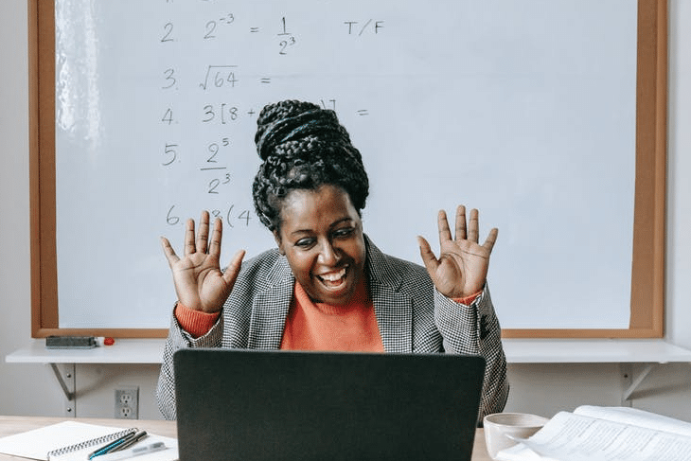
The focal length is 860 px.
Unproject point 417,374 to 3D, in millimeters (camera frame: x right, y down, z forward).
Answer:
(82, 165, 985)

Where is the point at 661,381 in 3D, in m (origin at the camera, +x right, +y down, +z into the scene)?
(0.98, 0.47, 2.72)

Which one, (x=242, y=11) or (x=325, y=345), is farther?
(x=242, y=11)

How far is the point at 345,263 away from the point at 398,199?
780 millimetres

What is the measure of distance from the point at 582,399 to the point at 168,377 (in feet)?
5.06

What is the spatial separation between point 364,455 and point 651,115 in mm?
1989

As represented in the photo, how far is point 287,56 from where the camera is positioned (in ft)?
8.54

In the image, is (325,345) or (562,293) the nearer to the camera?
(325,345)

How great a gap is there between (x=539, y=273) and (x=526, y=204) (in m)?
0.21

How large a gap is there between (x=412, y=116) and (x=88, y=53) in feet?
3.30

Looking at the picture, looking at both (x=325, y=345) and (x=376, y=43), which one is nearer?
(x=325, y=345)

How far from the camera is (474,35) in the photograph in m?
2.64

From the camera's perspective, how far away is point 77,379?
103 inches

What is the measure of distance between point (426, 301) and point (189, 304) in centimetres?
52

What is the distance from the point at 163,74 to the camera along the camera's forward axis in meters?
2.58

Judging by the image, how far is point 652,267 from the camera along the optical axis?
8.79 feet

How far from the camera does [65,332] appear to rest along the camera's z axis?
2.58 m

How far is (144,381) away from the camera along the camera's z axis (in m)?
2.63

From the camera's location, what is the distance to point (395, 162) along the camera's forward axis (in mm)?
2633

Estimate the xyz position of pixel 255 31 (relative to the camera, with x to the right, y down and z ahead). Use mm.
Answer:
(-275, -603, 2596)

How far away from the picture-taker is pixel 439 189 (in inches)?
104
